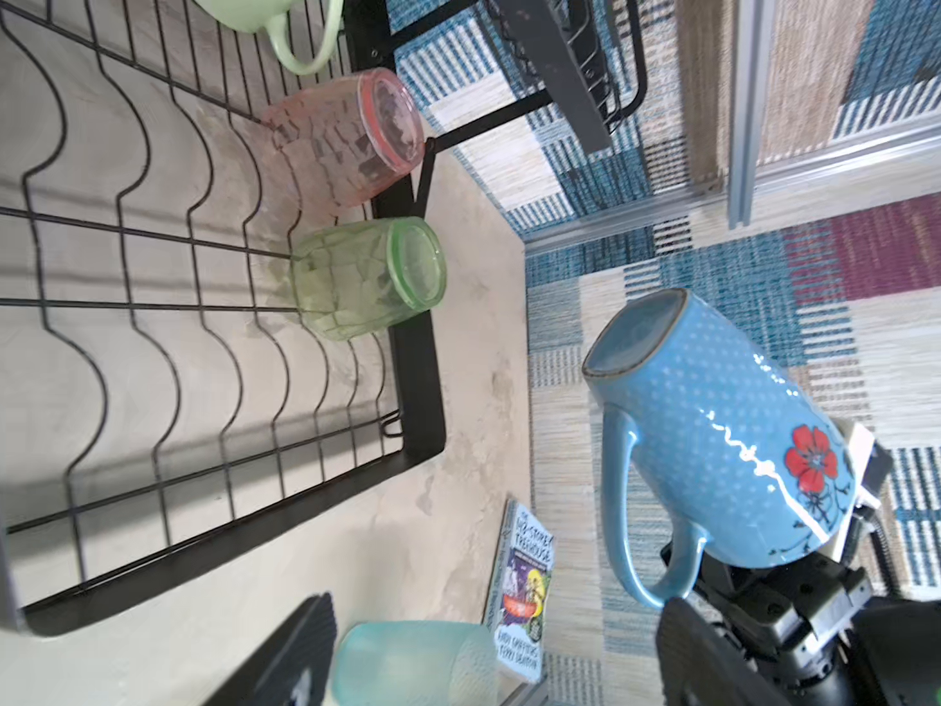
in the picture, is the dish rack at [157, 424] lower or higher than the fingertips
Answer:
The dish rack at [157, 424] is higher in the picture.
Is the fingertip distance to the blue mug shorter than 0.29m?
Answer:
yes
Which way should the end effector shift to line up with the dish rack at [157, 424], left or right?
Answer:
Relative to my fingers, the dish rack is on my left.
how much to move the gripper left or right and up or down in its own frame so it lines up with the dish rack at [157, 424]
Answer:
In the gripper frame, pointing the fingers straight at the dish rack at [157, 424] calls for a shift of 0.194m left and 0.046m down.
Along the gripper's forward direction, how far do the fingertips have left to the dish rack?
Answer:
Moving straight along its axis, the tool tip reaches the level of the dish rack after 0.145m.
